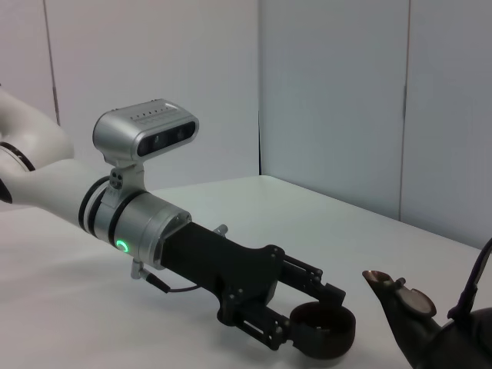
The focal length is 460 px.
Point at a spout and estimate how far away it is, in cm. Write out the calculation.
Location: (409, 309)
Endpoints: (387, 320), (429, 299)
Size in pixels = √((429 - 387)² + (320 - 299)²) = 47 px
True size ≈ 2.9 cm
Distance = focal length · true size / size in pixels = 460 · 2.9 / 47 = 28.4 cm
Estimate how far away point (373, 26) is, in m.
0.701
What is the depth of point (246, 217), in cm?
73.7
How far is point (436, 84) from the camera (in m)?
0.627
